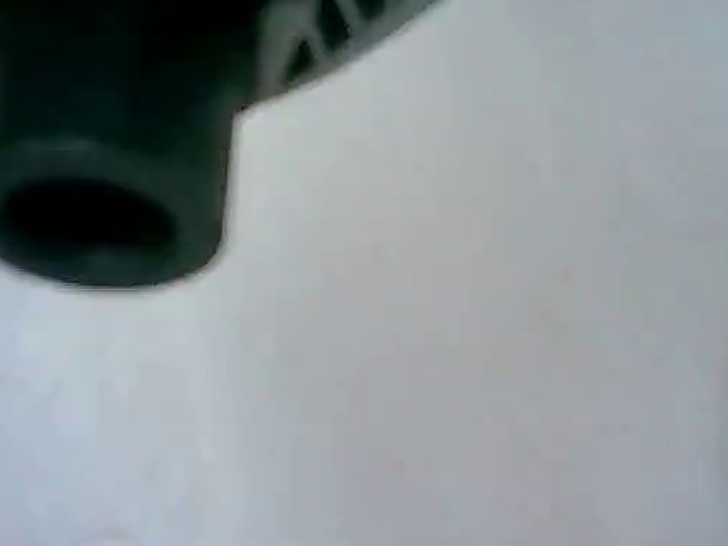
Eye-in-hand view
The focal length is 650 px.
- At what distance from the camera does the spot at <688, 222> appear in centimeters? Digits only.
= 22.0
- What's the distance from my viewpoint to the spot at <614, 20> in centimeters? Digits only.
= 22.5
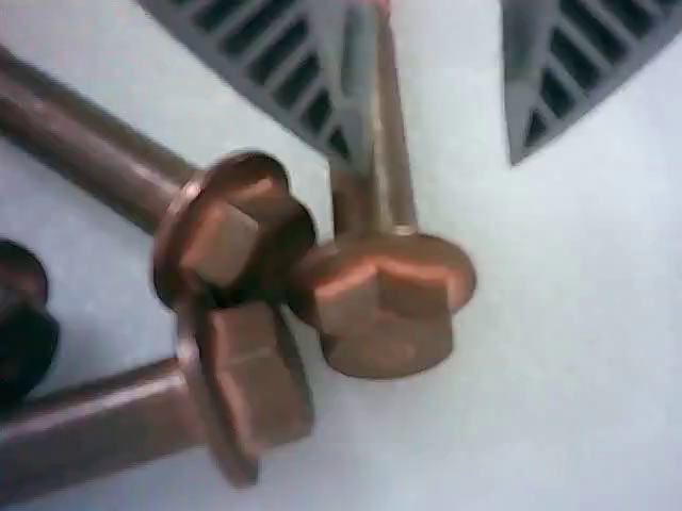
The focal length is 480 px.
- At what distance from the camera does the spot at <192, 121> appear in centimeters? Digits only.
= 11.9
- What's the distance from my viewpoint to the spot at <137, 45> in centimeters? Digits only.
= 11.0
